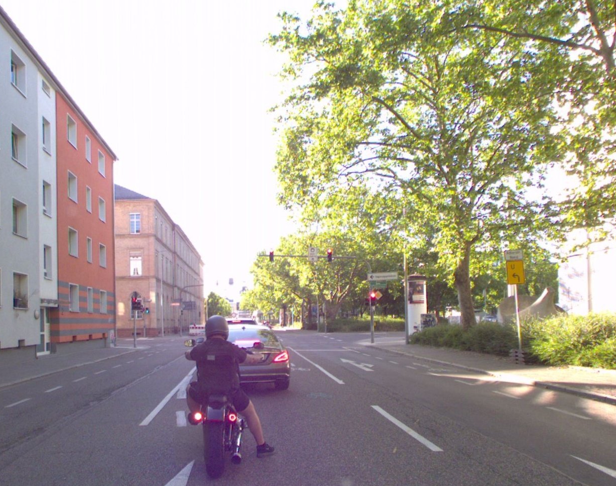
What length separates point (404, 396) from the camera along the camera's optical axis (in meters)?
9.52

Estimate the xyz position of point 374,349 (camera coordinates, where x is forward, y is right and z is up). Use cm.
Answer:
(2578, 331, -558)

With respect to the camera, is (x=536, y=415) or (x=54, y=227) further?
(x=54, y=227)

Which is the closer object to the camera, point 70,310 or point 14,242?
point 14,242

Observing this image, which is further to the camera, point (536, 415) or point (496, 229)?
point (496, 229)

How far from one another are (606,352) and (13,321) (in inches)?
720

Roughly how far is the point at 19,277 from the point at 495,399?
666 inches

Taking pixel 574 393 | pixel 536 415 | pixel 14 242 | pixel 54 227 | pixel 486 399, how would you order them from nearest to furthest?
pixel 536 415 → pixel 486 399 → pixel 574 393 → pixel 14 242 → pixel 54 227

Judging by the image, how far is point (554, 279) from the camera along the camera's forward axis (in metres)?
59.7

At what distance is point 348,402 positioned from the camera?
8.76 metres

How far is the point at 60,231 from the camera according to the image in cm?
2157

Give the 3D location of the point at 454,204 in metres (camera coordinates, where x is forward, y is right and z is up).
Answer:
(19.59, 5.25, 1.28)

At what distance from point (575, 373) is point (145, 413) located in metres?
10.5

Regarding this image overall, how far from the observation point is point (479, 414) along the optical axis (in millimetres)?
7912

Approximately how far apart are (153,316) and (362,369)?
35752 mm

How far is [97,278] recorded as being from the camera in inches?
1052

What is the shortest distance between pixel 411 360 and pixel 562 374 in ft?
21.8

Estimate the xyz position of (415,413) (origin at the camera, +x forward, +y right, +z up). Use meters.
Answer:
(7.82, 1.68, -2.72)

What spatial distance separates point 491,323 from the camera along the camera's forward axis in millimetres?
19079

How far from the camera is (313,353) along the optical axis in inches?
851

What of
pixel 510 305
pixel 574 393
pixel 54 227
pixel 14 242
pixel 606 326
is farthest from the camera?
pixel 54 227

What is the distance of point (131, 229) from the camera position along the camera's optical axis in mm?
47607

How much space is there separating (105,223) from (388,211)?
16711 millimetres
